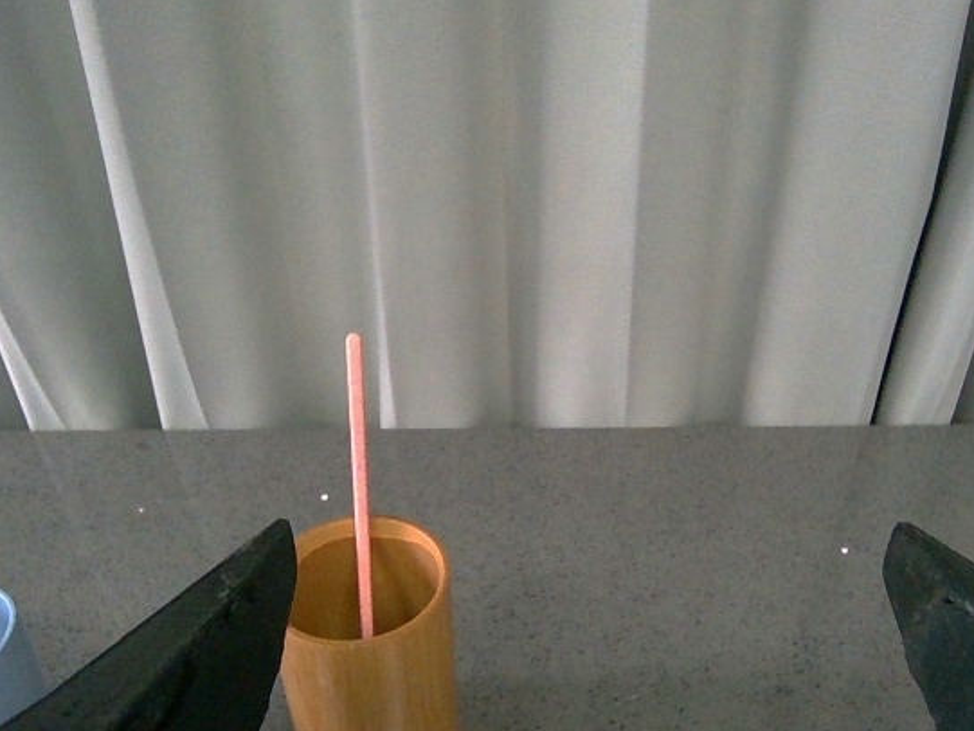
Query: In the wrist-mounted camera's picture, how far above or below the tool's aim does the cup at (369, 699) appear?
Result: 7.6 inches down
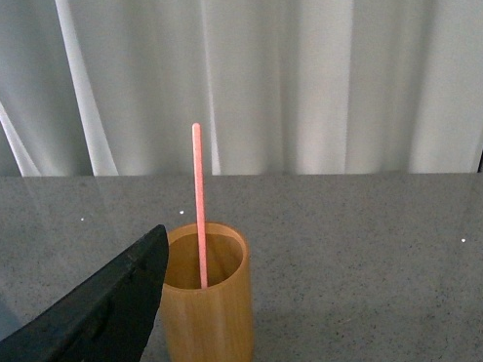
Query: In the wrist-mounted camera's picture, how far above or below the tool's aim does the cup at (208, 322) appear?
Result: 7.7 inches down
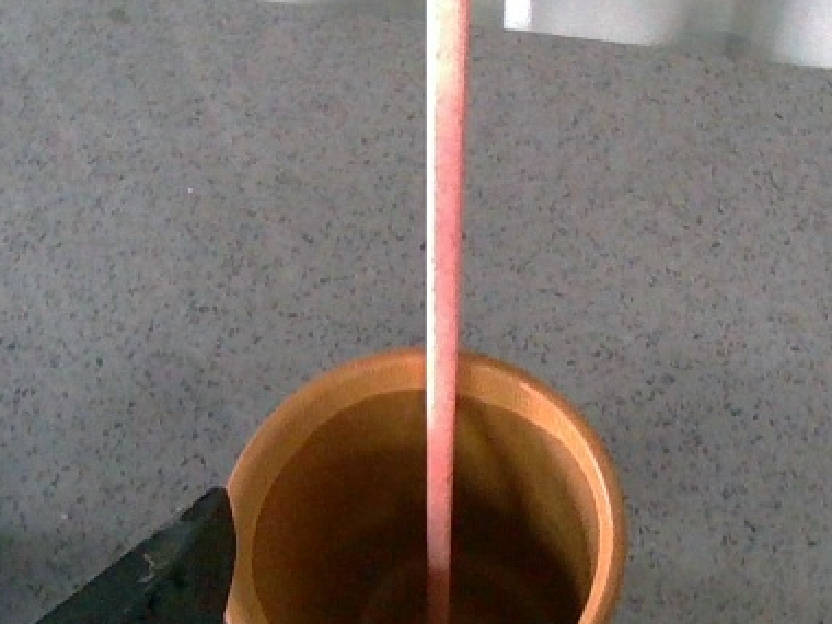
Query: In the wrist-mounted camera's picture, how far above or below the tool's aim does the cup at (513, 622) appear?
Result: 6.0 inches down
